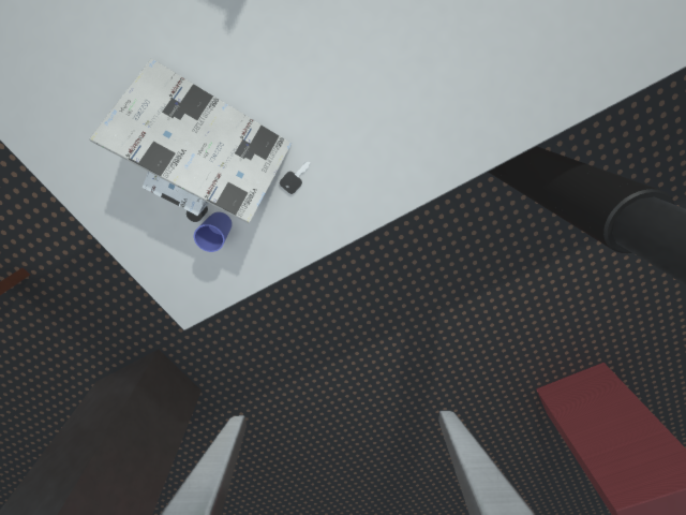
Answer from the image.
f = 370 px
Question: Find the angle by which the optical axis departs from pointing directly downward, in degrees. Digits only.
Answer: 27

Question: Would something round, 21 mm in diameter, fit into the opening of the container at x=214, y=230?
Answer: Yes

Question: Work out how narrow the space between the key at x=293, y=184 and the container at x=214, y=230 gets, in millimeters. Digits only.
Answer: 80

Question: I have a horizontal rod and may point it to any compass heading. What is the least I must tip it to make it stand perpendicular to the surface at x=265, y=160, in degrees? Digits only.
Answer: 48

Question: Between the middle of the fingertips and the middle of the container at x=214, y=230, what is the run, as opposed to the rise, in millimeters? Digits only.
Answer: 166

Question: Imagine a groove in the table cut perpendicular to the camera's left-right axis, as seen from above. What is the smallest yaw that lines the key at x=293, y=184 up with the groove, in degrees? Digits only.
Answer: 48

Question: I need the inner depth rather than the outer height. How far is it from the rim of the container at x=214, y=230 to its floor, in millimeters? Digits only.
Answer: 45

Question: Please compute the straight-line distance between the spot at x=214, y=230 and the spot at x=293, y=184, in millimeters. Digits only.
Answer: 120

